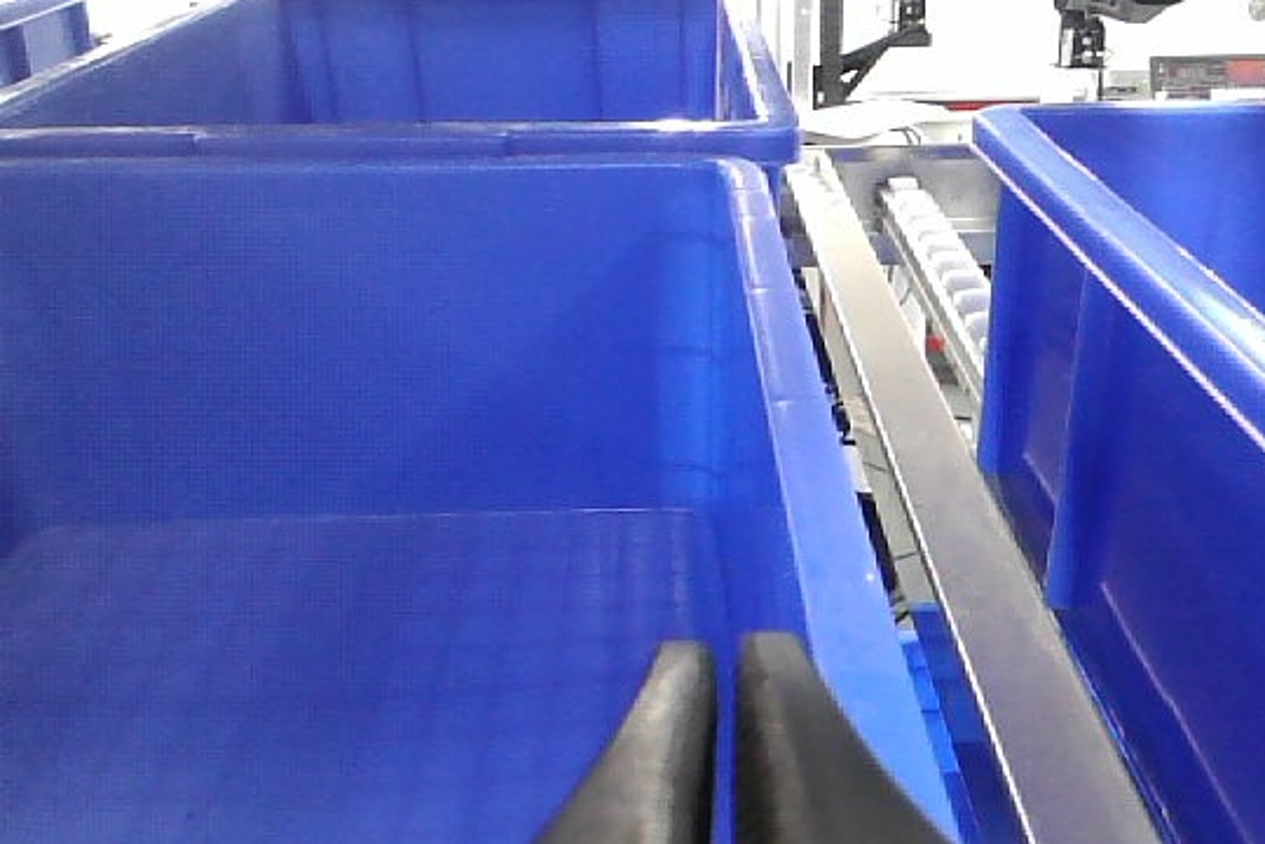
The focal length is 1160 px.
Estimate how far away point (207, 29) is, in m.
0.711
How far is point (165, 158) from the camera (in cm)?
43.6
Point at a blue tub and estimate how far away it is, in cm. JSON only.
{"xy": [493, 64], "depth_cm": 87.5}
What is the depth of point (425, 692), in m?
0.409
